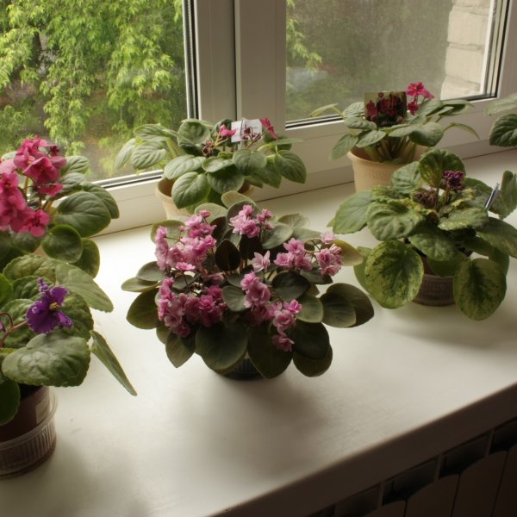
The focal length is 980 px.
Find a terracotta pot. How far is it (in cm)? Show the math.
Pixel: (183, 212)
Opposite edges: (158, 199), (254, 192)
Span in the image = sqrt((254 - 158)^2 + (199 - 192)^2) = 96 px
True span ≈ 12.2 cm
Depth = focal length * true span / span in the image = 980 * 12.2 / 96 = 124.5 cm
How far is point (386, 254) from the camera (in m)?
1.093
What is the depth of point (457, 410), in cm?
96.4
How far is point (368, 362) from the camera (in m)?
1.046
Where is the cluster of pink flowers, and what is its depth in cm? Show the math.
Pixel: (252, 275)
Opposite edges: (162, 282), (339, 266)
Span in the image = sqrt((339 - 162)^2 + (282 - 266)^2) = 178 px
True span ≈ 17.1 cm
Depth = focal length * true span / span in the image = 980 * 17.1 / 178 = 94.1 cm
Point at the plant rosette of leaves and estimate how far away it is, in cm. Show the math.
Pixel: (246, 289)
Opposite edges: (127, 280), (370, 304)
Span in the image = sqrt((370 - 127)^2 + (304 - 280)^2) = 244 px
True span ≈ 23.6 cm
Depth = focal length * true span / span in the image = 980 * 23.6 / 244 = 94.8 cm
